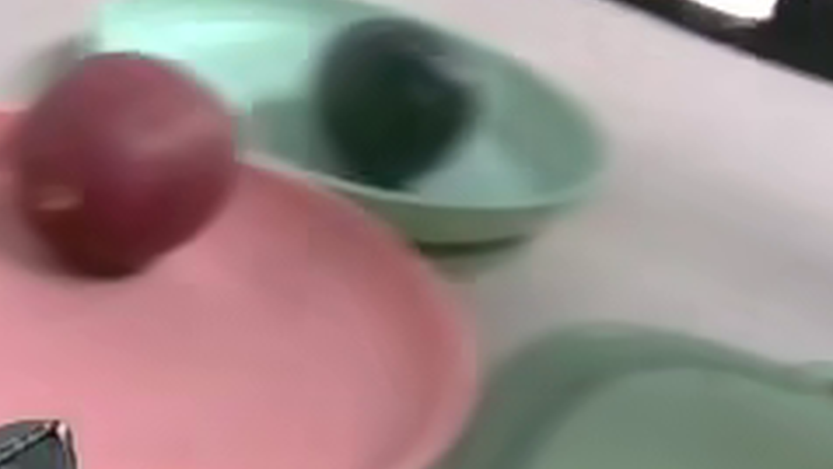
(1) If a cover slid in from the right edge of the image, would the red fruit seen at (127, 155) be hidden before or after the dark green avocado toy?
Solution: After.
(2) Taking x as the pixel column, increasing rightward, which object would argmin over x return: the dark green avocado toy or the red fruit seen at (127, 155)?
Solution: The red fruit.
